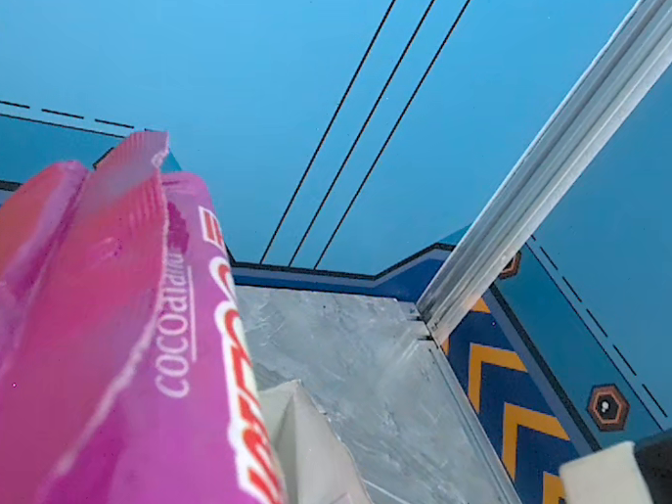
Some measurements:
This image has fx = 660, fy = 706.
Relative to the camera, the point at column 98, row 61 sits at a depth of 20 in.
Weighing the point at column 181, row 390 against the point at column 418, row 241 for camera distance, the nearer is the point at column 181, row 390.
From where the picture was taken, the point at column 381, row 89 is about 25 in away.
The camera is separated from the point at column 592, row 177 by 29 in.
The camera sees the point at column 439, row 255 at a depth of 34 in.
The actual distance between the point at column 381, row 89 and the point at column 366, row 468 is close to 13 in.
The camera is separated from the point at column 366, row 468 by 25 in.
